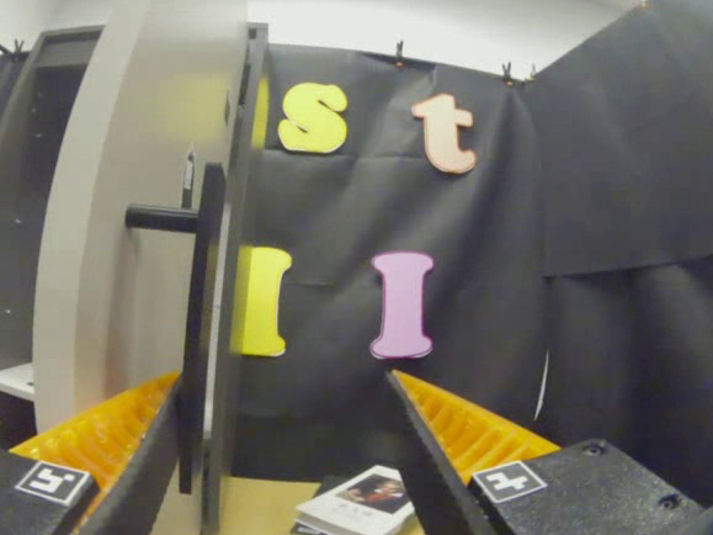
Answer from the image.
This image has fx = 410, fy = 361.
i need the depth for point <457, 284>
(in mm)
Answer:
about 859 millimetres
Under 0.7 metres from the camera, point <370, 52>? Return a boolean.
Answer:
false
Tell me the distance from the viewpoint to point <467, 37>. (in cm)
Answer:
about 131.0 centimetres
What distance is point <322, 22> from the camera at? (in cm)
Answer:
about 123.9 centimetres
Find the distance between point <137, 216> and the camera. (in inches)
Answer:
about 4.9 inches
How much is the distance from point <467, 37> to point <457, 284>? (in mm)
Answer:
about 1182 millimetres
